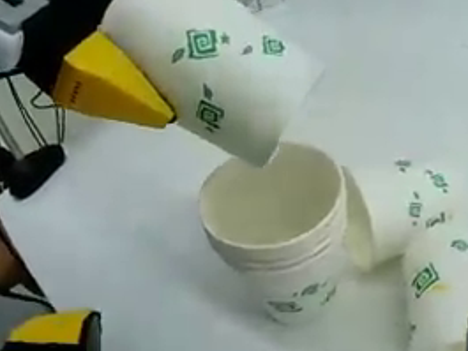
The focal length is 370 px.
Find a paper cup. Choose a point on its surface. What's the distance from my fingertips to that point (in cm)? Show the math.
Where the fingertips would meet: pixel (311, 284), depth ≈ 12.8 cm
Paper cup: pixel (234, 82), depth ≈ 13.6 cm
Forward = object depth - fingertip depth = 13.6 - 12.8 = 0.8 cm
Right of the fingertips ≈ -2.9 cm
Down from the fingertips ≈ -7.5 cm
Total distance = √(forward² + right² + down²) = √(0.8² + (-2.9)² + (-7.5)²) = 8.1 cm
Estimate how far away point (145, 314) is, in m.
0.242
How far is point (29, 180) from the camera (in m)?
0.399
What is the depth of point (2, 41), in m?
0.101
